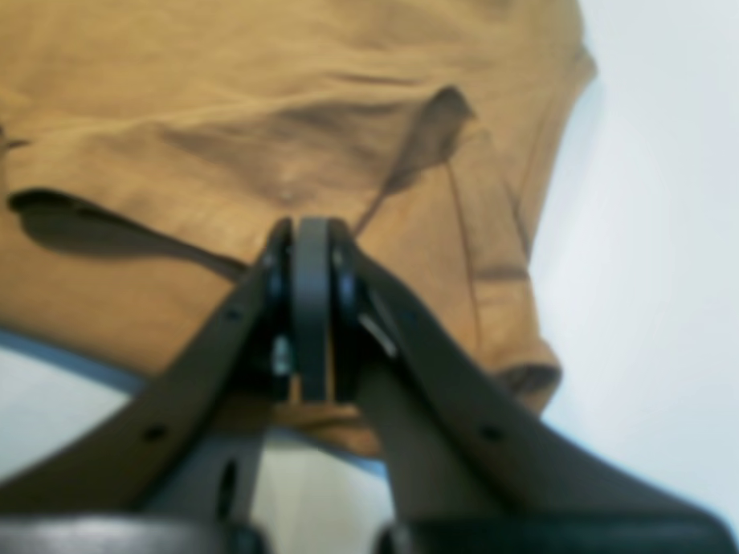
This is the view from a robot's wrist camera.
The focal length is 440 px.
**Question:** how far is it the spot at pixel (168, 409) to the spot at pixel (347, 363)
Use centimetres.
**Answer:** Straight line: 4.4 cm.

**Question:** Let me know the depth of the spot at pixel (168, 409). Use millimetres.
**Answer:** The camera is 59 mm from the spot at pixel (168, 409).

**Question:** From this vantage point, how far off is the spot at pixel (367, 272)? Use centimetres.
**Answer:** Somewhere near 9.4 cm.

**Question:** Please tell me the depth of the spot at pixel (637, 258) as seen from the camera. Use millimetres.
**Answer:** 199 mm.

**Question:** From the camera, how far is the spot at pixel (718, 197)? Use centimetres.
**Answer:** About 21.3 cm.

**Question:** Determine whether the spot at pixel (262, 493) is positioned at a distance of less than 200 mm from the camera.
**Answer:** Yes

